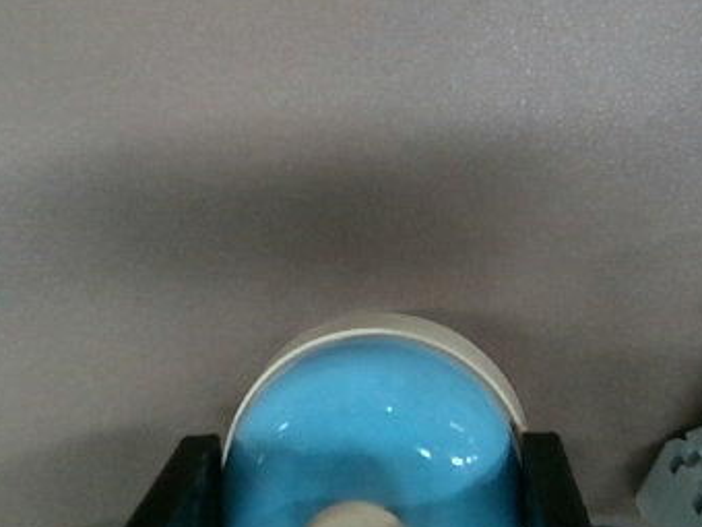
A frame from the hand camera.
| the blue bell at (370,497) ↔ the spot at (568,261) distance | 6.2 centimetres. |
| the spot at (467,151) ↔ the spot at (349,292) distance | 3.9 centimetres. |
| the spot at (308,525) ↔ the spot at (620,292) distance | 7.7 centimetres. |
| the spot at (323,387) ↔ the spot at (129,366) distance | 5.4 centimetres. |
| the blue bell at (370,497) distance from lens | 13.9 centimetres. |
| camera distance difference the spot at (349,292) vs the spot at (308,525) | 3.3 centimetres. |
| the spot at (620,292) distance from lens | 16.3 centimetres. |
